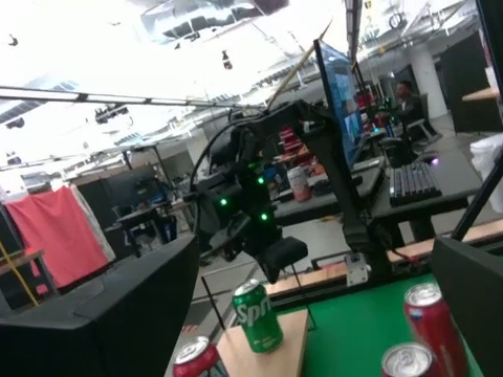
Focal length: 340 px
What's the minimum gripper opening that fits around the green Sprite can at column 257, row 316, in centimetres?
about 6.3 centimetres
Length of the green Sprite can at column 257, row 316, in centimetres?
about 13.0 centimetres
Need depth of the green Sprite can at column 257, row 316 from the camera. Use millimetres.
about 599 millimetres
